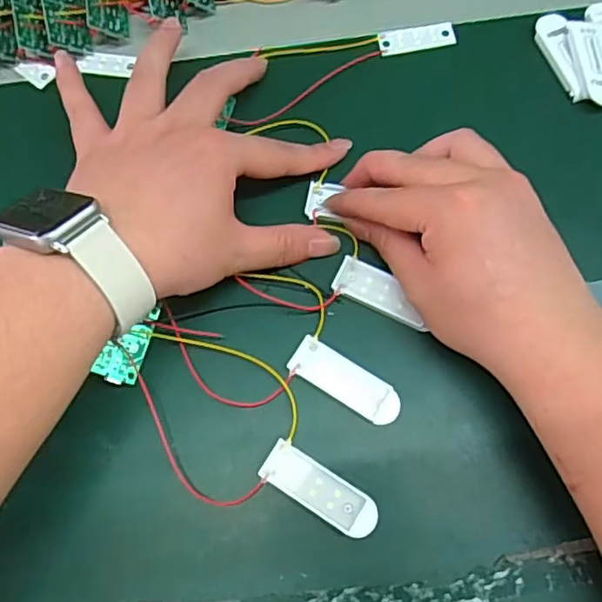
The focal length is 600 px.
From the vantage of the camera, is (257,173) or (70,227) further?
(257,173)

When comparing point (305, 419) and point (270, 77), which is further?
point (270, 77)

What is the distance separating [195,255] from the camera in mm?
270

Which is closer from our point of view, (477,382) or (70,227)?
(70,227)

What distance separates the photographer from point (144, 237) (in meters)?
0.25

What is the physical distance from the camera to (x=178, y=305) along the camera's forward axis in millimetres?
313

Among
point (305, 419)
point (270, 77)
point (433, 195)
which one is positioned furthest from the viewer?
point (270, 77)

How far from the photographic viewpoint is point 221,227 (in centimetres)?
28.1

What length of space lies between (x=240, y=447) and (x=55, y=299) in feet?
0.38

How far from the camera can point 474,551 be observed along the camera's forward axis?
278mm

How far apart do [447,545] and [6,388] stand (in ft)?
0.66

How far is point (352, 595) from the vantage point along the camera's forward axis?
273mm

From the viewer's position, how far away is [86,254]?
0.23 metres

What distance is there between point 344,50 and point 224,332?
192 mm

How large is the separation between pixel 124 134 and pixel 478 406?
0.22m

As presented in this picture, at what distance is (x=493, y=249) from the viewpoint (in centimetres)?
25.2

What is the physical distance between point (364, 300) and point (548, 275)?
9.2 centimetres

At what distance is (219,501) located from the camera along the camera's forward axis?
0.28 metres

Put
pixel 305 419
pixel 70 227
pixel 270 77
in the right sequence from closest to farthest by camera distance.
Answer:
1. pixel 70 227
2. pixel 305 419
3. pixel 270 77

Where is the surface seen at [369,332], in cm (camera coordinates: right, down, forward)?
(3.5, 1.6, 31.0)

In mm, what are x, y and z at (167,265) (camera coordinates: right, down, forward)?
(-57, -15, 258)

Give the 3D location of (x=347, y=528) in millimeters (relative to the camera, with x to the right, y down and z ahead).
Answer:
(22, 106, 279)

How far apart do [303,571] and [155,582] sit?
0.226ft
